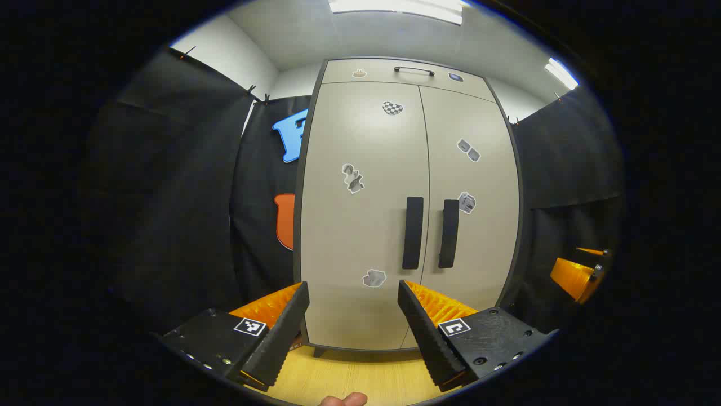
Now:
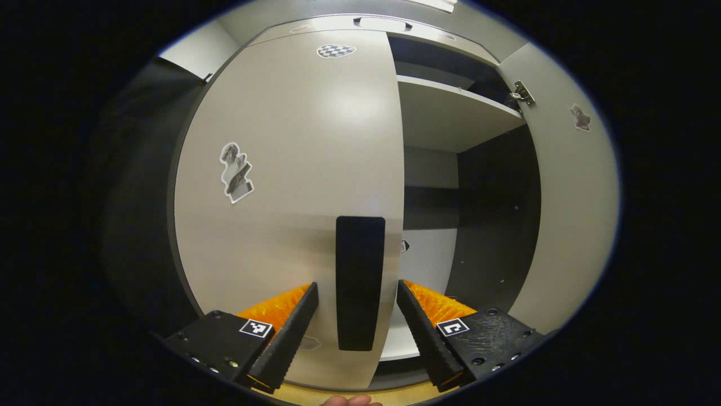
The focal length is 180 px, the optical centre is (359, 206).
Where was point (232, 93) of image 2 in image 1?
[337, 132]
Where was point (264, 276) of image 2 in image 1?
[366, 228]
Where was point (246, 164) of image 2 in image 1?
[359, 175]
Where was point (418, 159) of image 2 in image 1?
hidden
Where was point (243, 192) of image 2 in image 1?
[358, 188]
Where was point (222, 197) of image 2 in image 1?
[345, 191]
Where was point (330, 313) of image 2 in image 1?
[396, 247]
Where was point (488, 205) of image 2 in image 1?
hidden
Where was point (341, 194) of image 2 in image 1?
[404, 190]
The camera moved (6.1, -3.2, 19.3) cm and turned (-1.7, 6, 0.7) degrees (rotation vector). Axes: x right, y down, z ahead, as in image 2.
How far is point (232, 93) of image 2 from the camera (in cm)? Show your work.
In image 1: (337, 132)
Lens distortion: too large to triangulate
Depth by eye ~ 12.2 cm
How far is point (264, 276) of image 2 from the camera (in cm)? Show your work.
In image 1: (366, 228)
Lens distortion: too large to triangulate
Depth by eye ~ 12.8 cm
